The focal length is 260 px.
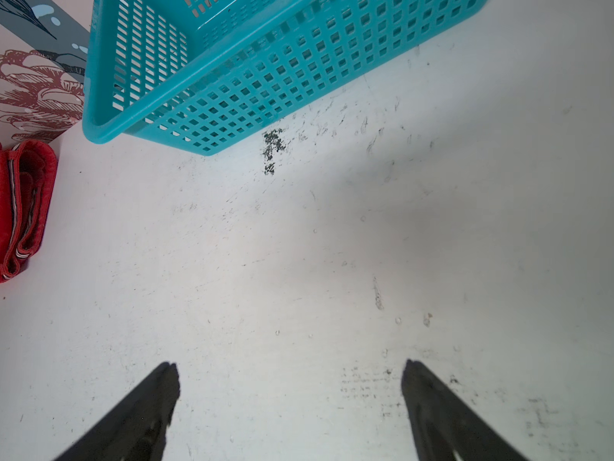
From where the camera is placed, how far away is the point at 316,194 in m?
0.224

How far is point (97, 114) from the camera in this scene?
7.74 inches

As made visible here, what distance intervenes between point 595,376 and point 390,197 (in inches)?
5.43

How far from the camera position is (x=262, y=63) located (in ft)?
0.600

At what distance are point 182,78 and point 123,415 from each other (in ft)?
0.540

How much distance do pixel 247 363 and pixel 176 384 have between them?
0.126m

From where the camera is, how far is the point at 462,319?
0.548ft

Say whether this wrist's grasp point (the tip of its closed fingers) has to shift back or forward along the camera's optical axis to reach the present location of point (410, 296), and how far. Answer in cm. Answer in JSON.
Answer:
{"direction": "forward", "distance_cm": 8.5}

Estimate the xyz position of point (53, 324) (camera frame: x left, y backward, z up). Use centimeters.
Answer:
(33.4, -31.9, -11.5)

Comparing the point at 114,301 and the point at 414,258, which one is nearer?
the point at 414,258

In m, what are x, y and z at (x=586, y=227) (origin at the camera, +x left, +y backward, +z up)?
(-0.158, -0.157, 0.002)

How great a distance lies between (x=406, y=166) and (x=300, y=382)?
171mm

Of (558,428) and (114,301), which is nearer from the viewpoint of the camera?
(558,428)

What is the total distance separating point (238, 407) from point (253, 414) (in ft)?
0.045

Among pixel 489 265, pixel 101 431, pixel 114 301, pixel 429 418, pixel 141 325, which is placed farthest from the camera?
pixel 114 301

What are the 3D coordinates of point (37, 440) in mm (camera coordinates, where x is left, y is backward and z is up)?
(311, -280, -226)

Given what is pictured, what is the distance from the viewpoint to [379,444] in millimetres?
167

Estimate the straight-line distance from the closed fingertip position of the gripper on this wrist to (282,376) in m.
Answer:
0.118

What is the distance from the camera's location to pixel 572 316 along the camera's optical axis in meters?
0.150

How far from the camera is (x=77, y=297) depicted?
1.027ft

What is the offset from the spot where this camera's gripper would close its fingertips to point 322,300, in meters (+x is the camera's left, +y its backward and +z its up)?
(-0.018, -0.106, -0.001)

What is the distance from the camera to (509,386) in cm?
15.3

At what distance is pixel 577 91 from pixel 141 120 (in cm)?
29.7

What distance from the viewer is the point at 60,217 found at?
1.227 feet

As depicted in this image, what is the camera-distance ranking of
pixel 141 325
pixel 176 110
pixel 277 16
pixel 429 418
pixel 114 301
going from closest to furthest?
pixel 429 418, pixel 277 16, pixel 176 110, pixel 141 325, pixel 114 301

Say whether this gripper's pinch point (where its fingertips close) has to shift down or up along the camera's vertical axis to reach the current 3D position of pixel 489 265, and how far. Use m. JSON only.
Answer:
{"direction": "up", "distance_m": 0.029}
